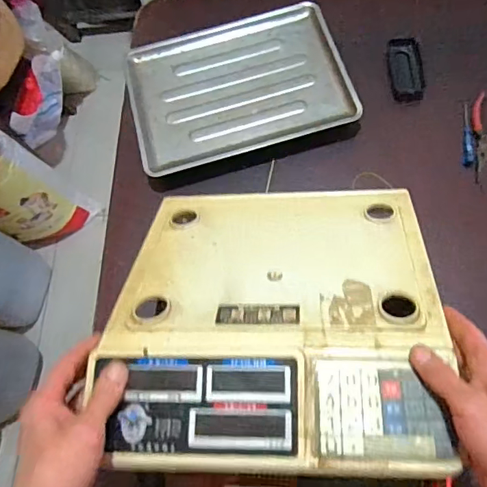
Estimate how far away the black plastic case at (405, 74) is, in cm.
78.9
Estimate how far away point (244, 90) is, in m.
0.756
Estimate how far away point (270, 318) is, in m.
0.474
